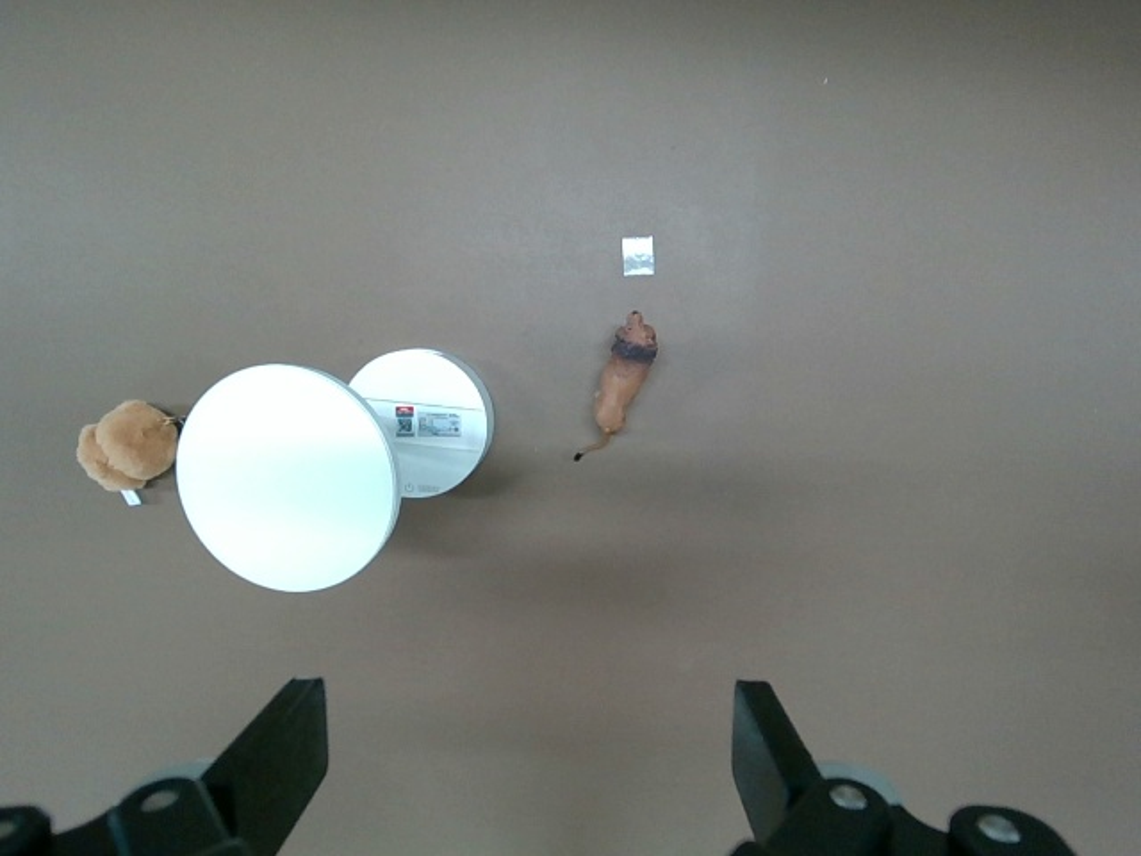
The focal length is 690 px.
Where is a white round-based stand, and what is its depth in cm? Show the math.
Location: (425, 393)
Endpoints: (401, 350), (463, 481)
Size in the image = sqrt((463 - 401)^2 + (481 - 350)^2) = 145 px
Actual size: about 11.3 cm
Depth = focal length * actual size / size in the image = 690 * 11.3 / 145 = 53.8 cm
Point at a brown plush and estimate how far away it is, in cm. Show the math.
Location: (129, 446)
Endpoints: (87, 472), (175, 418)
Size in the image = sqrt((175 - 87)^2 + (472 - 418)^2) = 103 px
Actual size: about 8.1 cm
Depth = focal length * actual size / size in the image = 690 * 8.1 / 103 = 54.3 cm
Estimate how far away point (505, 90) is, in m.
0.535
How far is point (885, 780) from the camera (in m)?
0.605
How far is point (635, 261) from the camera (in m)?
0.552
